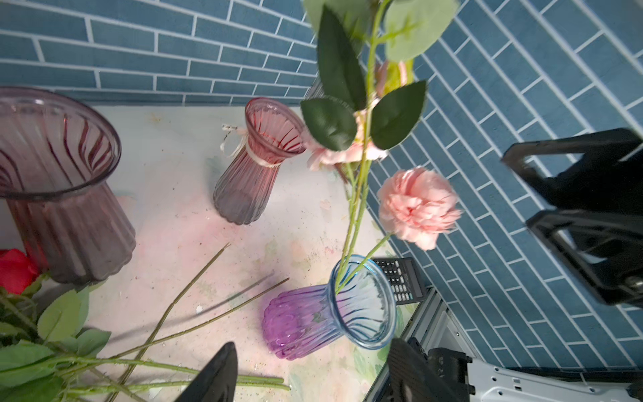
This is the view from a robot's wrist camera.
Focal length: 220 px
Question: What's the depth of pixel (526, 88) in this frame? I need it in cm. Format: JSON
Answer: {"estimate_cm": 46.9}

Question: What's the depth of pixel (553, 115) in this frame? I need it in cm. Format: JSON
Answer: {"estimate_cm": 45.5}

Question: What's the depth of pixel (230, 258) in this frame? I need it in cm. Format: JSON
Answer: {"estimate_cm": 42.8}

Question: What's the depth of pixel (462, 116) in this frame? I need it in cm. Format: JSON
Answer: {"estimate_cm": 55.4}

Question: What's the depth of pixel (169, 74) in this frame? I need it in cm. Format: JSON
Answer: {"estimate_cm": 46.5}

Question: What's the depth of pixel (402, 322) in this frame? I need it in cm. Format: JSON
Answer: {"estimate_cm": 59.6}

